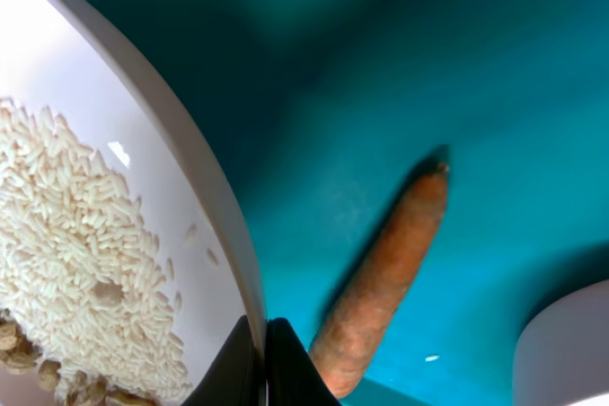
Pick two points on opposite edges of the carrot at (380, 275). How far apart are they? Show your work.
Physical size ≈ 2.1 cm
Endpoints: (361, 265), (406, 289)
Size in the image = √((406 − 361)² + (289 − 265)²) = 51 px
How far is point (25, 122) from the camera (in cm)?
10.4
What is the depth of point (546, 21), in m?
0.094
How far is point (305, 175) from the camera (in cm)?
14.2
